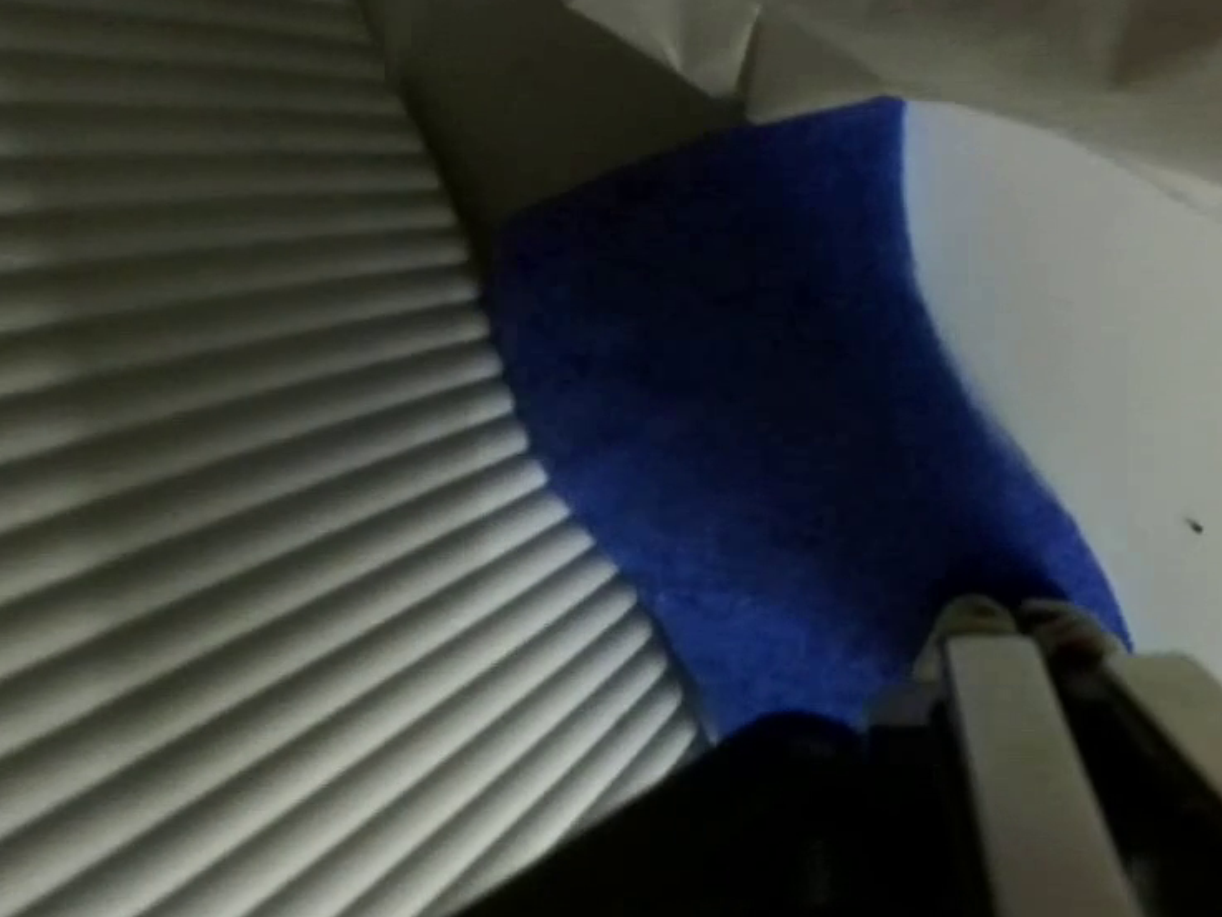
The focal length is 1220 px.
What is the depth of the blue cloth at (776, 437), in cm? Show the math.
Actual size: about 6.1 cm
Opposite edges: (582, 522), (949, 363)
Apparent size = sqrt((949 - 582)^2 + (522 - 363)^2) = 400 px
Depth = focal length * actual size / apparent size = 1220 * 6.1 / 400 = 18.6 cm
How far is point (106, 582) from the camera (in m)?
0.133
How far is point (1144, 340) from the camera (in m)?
0.172
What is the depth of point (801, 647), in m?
0.179
